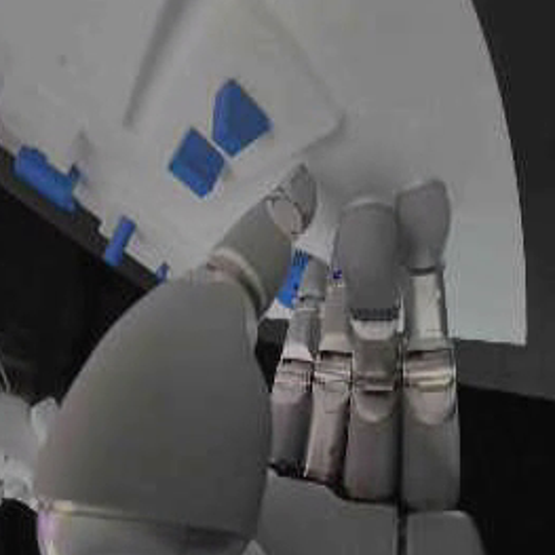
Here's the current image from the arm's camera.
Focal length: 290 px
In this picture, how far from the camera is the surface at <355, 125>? 10.1 centimetres
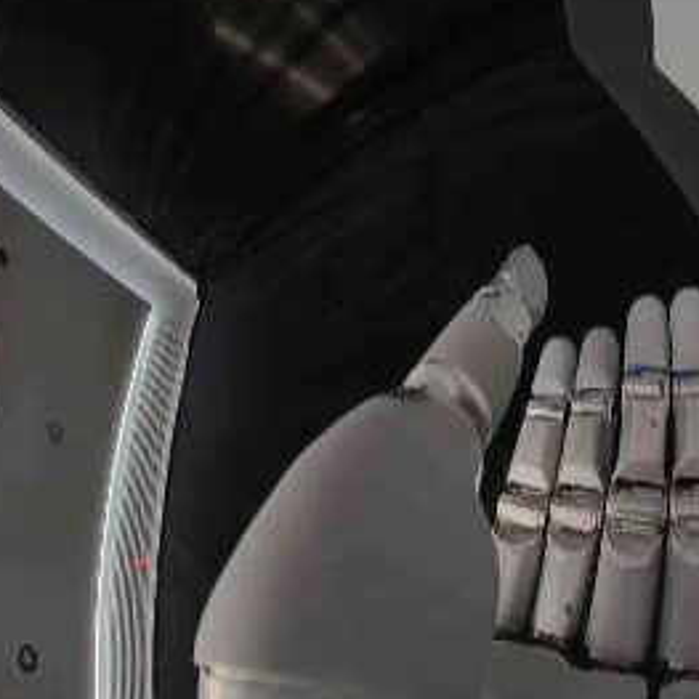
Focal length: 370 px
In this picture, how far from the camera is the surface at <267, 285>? 142.3 centimetres
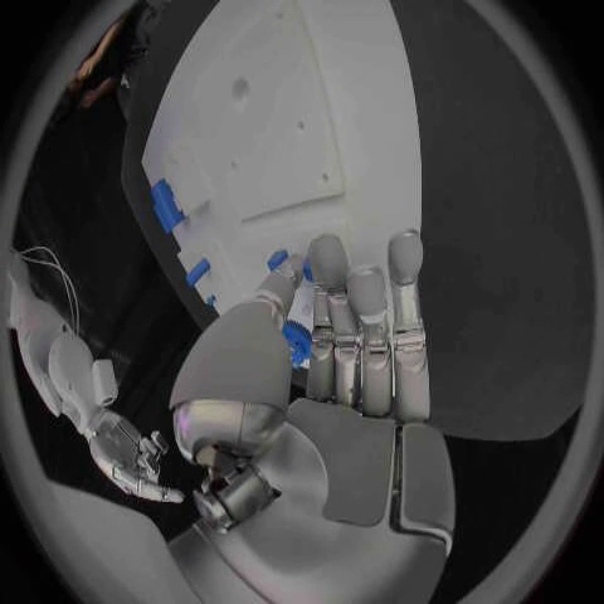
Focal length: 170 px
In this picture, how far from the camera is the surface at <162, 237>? 33.9 centimetres
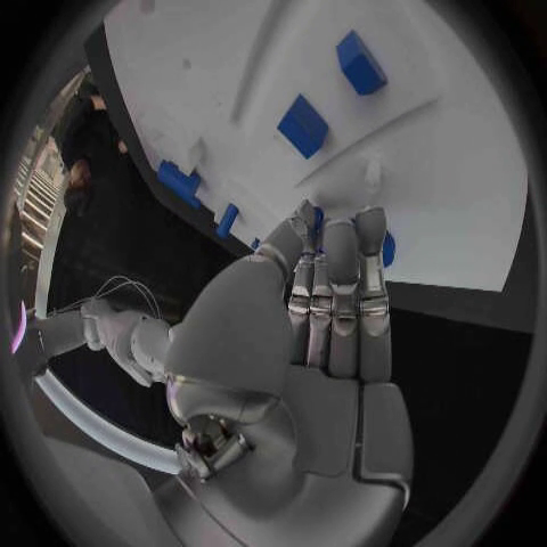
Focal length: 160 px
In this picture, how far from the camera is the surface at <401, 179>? 6.9 centimetres
